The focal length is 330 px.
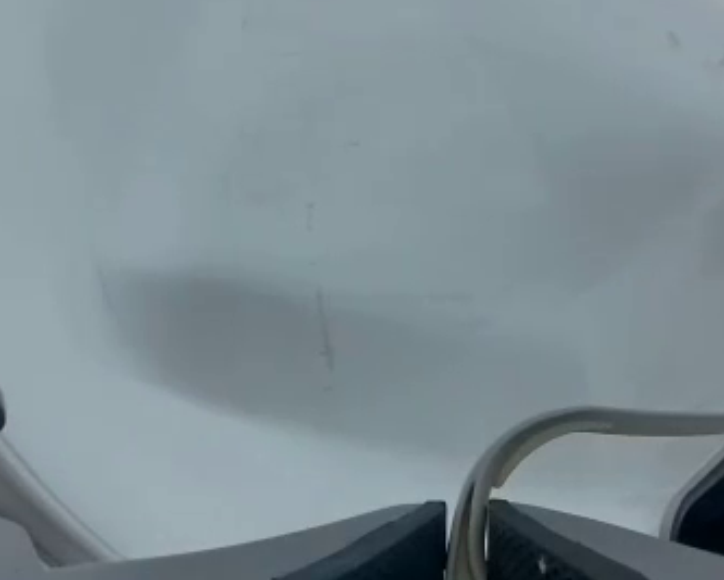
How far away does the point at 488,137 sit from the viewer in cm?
21.2

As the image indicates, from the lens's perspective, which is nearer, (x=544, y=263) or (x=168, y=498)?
(x=544, y=263)

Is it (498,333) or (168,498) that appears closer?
(498,333)

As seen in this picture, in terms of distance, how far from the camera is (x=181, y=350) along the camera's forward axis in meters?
0.345

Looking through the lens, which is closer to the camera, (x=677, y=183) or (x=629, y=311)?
(x=677, y=183)

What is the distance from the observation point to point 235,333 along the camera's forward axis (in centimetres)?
32.2

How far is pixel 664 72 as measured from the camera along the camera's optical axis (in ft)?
0.514

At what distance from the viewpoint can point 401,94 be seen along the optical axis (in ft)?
0.696

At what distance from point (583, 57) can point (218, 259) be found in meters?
0.319

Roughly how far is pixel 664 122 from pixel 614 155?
0.168 ft

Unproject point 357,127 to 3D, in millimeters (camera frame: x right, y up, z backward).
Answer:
(-7, 113, -227)

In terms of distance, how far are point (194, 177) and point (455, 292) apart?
230mm

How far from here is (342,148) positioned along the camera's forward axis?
23.6 centimetres

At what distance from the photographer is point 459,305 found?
0.893ft

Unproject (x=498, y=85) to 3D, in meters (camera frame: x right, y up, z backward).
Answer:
(0.083, 0.142, -0.196)

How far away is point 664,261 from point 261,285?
0.361 metres

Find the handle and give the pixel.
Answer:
[598,422]

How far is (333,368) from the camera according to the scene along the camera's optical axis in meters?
0.323
